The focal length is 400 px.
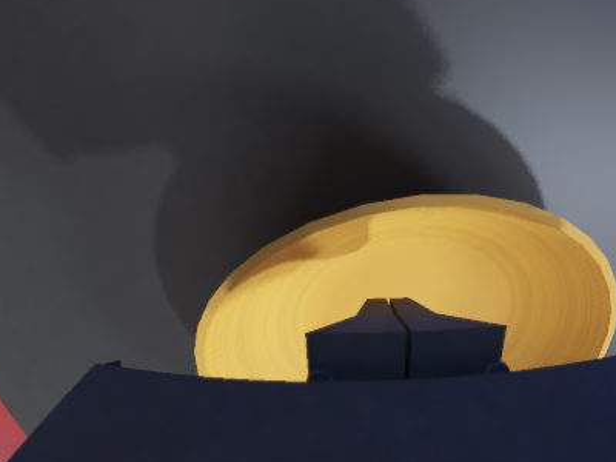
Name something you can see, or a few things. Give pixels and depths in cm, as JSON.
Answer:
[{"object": "bowl", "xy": [424, 265], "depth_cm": 13.7}]

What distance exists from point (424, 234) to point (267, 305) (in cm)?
5.9

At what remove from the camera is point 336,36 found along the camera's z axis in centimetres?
10.1

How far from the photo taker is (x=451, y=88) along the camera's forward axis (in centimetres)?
10.6

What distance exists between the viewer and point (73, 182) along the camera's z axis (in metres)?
0.132

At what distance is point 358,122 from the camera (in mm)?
114

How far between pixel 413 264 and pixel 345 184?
0.125 ft

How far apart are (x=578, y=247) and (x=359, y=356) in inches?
2.82

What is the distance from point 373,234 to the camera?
0.126m

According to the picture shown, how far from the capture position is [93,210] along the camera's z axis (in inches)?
5.45

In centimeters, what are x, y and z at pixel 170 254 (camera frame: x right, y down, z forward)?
(-5.3, 0.9, 14.7)

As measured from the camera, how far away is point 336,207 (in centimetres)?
13.1

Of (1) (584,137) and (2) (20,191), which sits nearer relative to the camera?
(1) (584,137)

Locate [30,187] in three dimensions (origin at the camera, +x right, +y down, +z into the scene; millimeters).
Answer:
(-112, -17, 135)

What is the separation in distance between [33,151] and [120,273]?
0.200 ft

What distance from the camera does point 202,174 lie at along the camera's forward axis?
0.128 metres
